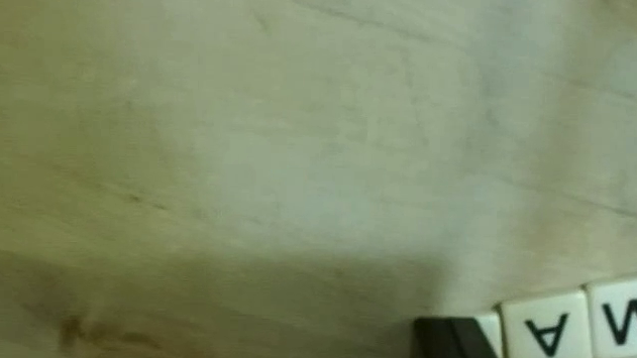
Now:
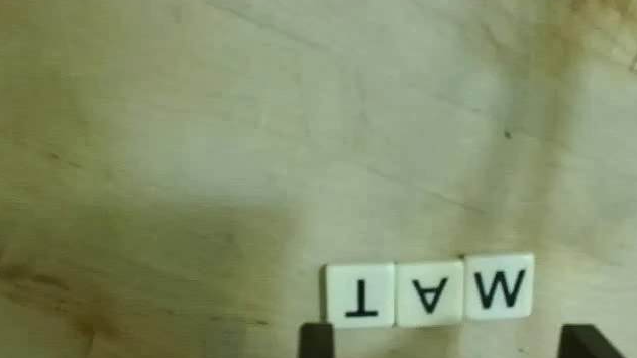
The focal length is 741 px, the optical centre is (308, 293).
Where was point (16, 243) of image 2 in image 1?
[100, 300]
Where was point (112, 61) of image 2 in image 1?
[193, 82]
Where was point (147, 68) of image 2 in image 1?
[233, 86]
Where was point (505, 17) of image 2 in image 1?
out of view
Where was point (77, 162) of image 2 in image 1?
[161, 203]
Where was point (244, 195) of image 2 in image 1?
[353, 222]
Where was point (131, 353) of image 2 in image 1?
out of view
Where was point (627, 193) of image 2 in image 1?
out of view
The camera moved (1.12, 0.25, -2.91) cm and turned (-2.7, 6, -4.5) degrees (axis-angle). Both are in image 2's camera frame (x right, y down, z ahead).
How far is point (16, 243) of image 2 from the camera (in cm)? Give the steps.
In image 1: (100, 300)
Lens distortion: small
Corrected for the turn = (100, 300) rotated by (2.7, -6, 4.5) degrees = (15, 245)
Parallax in y = 245 - 243 = 2 px, too small to triangulate
Depth ~ 20.0 cm
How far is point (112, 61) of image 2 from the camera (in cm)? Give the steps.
In image 1: (193, 82)
Lens distortion: small
Corrected for the turn = (193, 82) rotated by (2.7, -6, 4.5) degrees = (129, 27)
Parallax in y = 27 - 61 = -34 px
Pixels from centre = 27 - 293 = -266 px
Depth = (focal length * move down - pixels from centre * move ahead) / parallax = (741 * 0.25 - (-266) * (-2.91)) / (-34) = (185.25 - 774.06) / (-34) = -588.81 / (-34) = 17.3 cm
